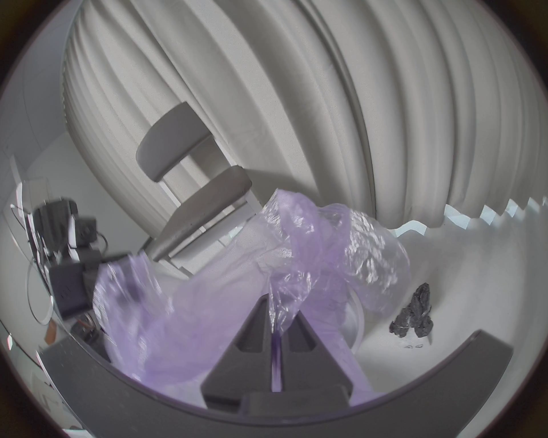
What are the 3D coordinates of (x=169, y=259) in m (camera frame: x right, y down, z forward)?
(-0.313, 0.117, 0.376)

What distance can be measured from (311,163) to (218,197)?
292 mm

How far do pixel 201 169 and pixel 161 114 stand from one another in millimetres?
358

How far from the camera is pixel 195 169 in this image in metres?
0.74

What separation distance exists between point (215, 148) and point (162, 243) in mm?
523

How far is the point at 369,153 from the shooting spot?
351 millimetres

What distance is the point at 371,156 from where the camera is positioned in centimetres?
35.0

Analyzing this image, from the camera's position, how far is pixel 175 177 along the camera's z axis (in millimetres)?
785

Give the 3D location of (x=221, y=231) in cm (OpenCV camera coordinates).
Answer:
(-14.3, 3.3, 39.0)

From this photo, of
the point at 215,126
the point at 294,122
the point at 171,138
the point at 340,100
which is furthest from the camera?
the point at 171,138

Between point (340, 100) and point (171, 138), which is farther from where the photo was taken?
point (171, 138)

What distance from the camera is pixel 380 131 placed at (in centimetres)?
28.3

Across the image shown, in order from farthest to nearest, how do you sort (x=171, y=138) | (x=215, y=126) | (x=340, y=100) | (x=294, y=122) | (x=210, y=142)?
(x=210, y=142) > (x=171, y=138) > (x=215, y=126) > (x=294, y=122) > (x=340, y=100)

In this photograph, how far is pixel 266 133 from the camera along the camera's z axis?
1.556 feet

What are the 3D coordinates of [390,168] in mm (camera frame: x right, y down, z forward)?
(327, -144, 335)

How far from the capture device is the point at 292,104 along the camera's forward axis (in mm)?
333

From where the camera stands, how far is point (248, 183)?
0.36 meters

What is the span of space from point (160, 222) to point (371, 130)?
1.85 meters

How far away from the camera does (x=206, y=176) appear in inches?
29.35

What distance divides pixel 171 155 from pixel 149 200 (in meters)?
0.85

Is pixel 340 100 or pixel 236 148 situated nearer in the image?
pixel 340 100

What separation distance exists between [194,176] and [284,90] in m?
0.70

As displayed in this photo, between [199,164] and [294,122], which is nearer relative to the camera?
[294,122]
